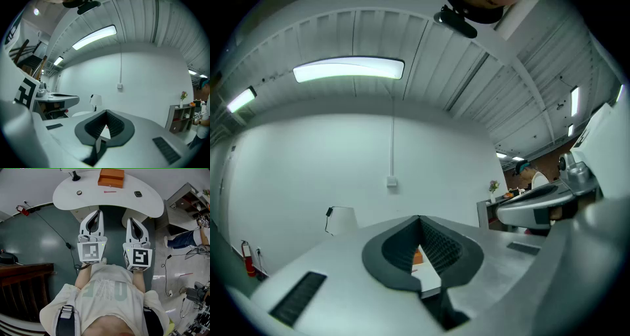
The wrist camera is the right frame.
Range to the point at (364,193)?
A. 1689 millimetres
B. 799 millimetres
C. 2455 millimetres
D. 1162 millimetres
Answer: B. 799 millimetres
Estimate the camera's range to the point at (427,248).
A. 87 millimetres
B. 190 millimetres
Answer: A. 87 millimetres
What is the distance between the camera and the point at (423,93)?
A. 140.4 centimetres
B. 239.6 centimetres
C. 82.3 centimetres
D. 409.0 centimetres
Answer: A. 140.4 centimetres
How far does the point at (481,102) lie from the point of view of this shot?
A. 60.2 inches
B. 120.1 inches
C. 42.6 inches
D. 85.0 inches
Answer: A. 60.2 inches
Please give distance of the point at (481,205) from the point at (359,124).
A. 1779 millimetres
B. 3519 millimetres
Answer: A. 1779 millimetres
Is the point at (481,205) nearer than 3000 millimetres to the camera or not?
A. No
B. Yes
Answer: B. Yes
